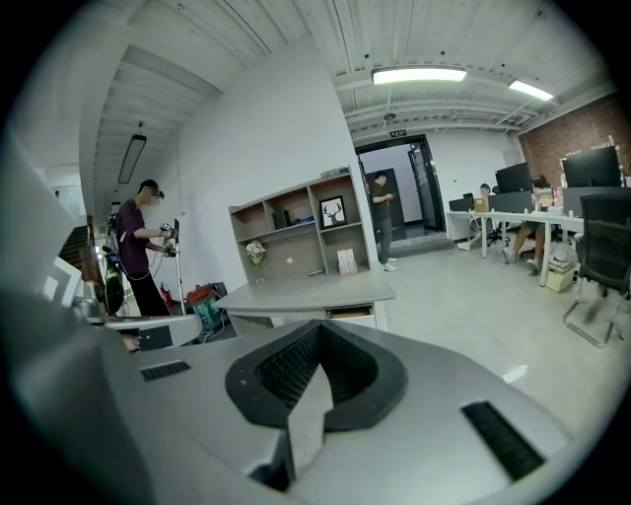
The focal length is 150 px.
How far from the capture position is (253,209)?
105.2 cm

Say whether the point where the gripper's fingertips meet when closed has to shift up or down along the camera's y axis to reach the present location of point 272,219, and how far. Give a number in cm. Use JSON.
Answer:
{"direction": "up", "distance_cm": 24.7}

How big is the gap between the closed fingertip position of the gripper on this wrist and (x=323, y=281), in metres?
0.719

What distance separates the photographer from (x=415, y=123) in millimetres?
2311

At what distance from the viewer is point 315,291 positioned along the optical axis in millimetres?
712

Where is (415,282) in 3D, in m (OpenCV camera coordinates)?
(1.316, 0.465, 1.802)

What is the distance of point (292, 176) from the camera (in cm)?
95.9

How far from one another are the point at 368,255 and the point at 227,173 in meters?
1.338

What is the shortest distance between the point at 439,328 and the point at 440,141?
385.7 cm

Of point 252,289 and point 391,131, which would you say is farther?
point 391,131

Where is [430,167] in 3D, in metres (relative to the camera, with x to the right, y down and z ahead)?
(2.570, -1.883, 2.717)

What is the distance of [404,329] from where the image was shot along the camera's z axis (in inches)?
43.43

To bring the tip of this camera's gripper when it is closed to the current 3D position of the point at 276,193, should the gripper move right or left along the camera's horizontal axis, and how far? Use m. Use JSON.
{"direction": "left", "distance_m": 0.258}

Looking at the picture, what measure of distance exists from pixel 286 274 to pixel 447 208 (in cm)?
363.8

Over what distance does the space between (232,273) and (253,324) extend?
59.4 cm

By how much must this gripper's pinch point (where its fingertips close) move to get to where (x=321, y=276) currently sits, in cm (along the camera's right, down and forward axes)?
(2.4, 12.1, 80.3)

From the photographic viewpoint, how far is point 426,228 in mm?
3492

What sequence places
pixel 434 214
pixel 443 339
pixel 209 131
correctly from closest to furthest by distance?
pixel 443 339, pixel 209 131, pixel 434 214

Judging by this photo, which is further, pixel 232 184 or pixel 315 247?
pixel 232 184

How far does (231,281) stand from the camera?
4.435 ft

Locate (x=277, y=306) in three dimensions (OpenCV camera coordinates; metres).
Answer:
(-0.190, 0.264, 0.641)

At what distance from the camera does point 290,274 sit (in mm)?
1096

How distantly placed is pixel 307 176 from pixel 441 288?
189.7 centimetres

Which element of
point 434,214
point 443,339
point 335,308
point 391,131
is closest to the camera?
point 335,308

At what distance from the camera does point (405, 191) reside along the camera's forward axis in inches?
141.53

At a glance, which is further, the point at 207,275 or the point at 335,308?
the point at 207,275

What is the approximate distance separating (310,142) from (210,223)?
1.196 metres
